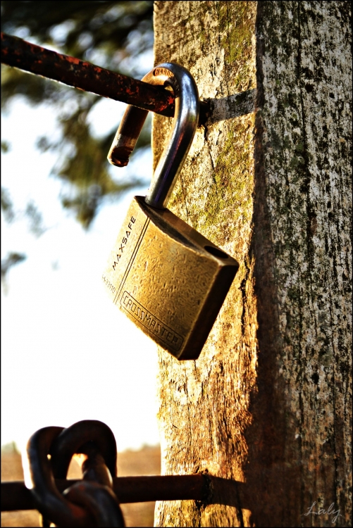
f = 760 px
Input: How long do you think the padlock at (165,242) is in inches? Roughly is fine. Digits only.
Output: 3
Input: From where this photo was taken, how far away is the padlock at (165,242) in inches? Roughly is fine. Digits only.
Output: 9
